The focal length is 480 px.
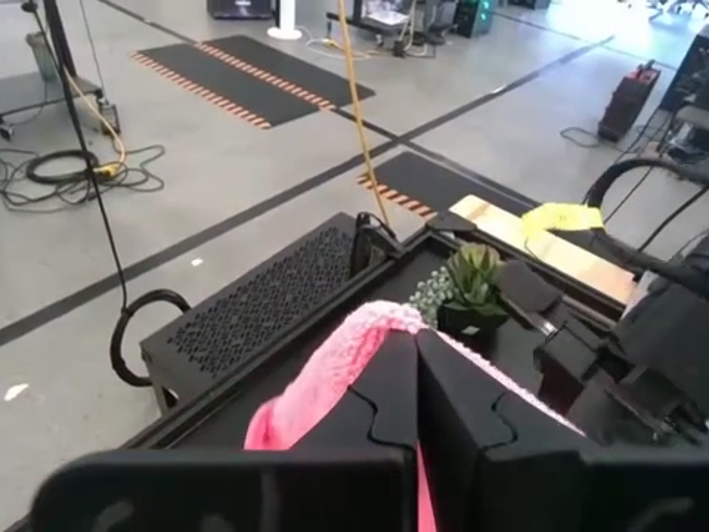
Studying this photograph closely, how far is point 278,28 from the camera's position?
4184mm

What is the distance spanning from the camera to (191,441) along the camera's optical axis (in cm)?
46.0

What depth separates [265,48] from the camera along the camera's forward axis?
385.3 centimetres

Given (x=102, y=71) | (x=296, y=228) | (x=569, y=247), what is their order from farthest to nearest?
(x=102, y=71)
(x=296, y=228)
(x=569, y=247)

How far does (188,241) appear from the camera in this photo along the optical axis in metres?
1.997

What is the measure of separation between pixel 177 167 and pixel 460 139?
1692mm

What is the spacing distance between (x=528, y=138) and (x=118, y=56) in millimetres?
2885

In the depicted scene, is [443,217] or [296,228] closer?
[443,217]

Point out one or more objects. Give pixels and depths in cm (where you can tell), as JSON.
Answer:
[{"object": "pink towel", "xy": [374, 333]}, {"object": "small potted plant", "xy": [470, 281], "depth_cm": 53.1}]

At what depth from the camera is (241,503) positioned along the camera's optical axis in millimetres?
36

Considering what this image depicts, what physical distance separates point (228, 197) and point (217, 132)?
664mm

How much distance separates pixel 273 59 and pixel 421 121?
133.6 centimetres

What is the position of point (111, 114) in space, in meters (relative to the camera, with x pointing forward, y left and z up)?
(2.676, 1.342, 0.837)

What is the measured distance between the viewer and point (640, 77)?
10.459ft

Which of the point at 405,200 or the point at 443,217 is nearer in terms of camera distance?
the point at 443,217

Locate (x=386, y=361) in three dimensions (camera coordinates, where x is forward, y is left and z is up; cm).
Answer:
(8.6, -0.6, -1.7)

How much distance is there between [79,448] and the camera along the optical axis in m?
1.280

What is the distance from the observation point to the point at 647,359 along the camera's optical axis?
21.7cm
